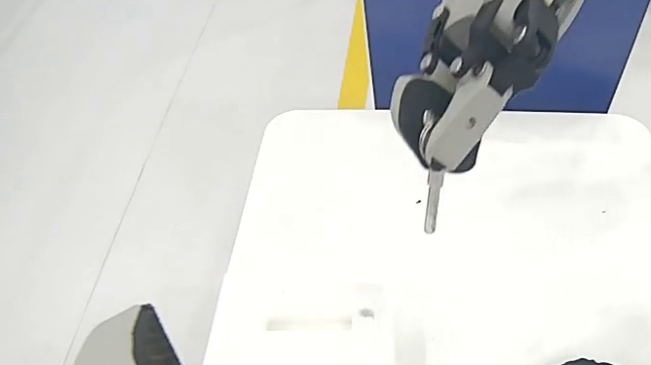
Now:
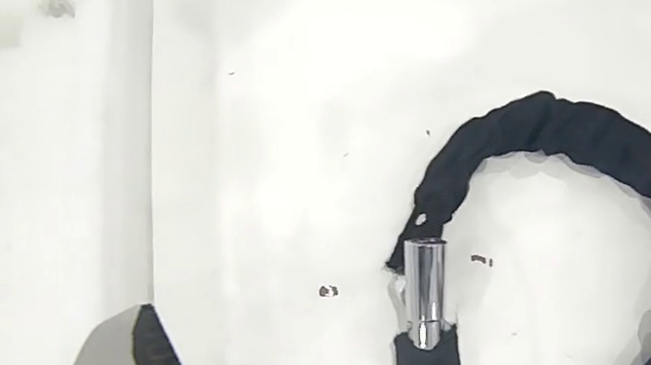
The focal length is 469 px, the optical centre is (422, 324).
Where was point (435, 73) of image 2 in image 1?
[529, 341]
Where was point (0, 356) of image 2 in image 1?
out of view
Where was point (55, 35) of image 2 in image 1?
[367, 325]
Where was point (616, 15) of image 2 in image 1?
[625, 309]
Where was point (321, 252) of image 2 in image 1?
out of view
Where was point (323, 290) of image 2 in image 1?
out of view
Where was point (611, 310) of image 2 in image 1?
out of view
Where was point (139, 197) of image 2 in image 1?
out of view
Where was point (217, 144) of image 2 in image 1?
out of view
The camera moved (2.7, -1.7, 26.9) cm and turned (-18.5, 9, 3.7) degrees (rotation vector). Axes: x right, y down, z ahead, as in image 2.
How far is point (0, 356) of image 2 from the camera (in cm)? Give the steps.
In image 1: out of view, so can't triangulate
Estimated depth: about 17.8 cm
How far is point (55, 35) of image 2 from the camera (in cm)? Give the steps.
In image 1: (367, 325)
Lens distortion: too large to triangulate
Estimated depth: about 20.7 cm
